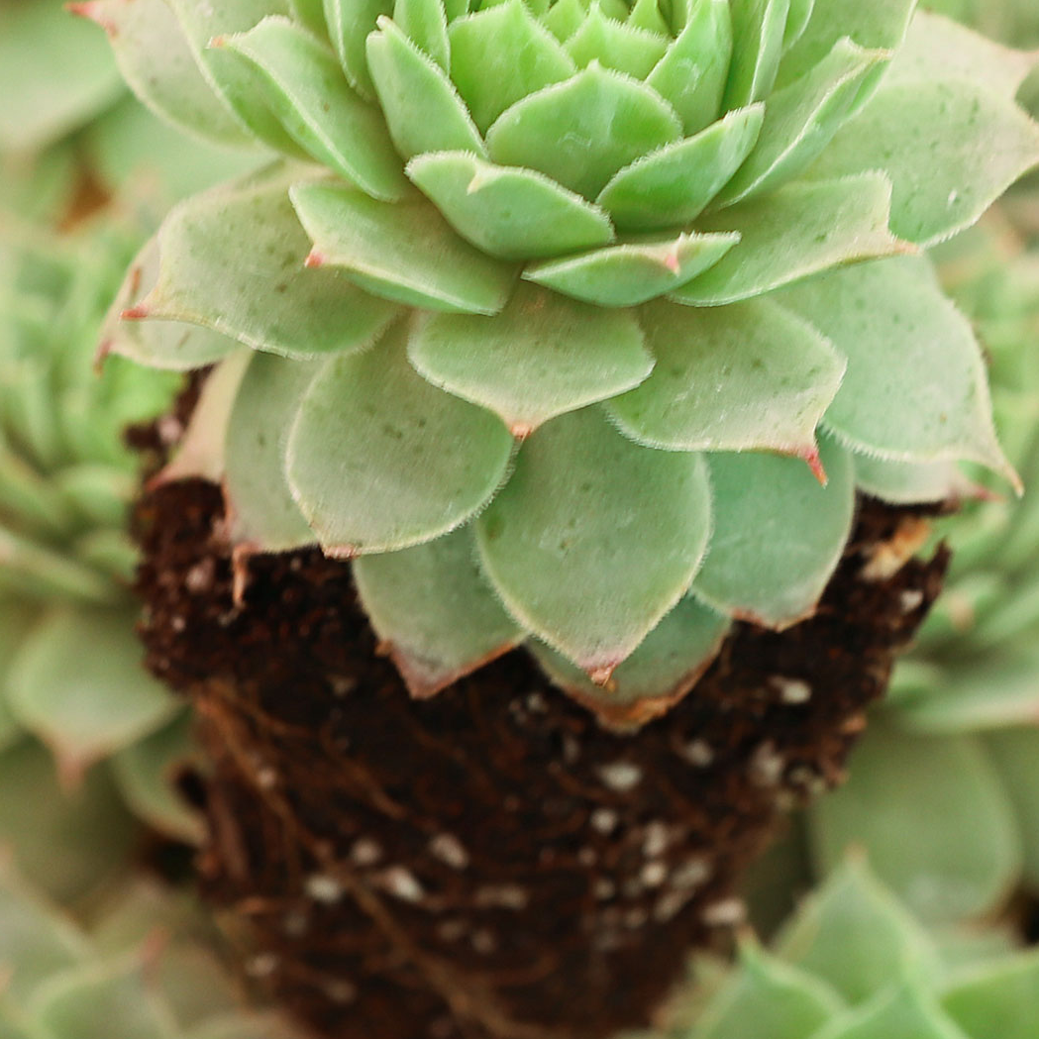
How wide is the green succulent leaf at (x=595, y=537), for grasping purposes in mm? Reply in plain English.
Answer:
18 millimetres or so.
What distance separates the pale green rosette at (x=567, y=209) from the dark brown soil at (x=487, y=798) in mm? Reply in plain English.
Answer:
62 millimetres
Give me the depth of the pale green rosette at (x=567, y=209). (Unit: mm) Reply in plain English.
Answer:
That's 190 millimetres.
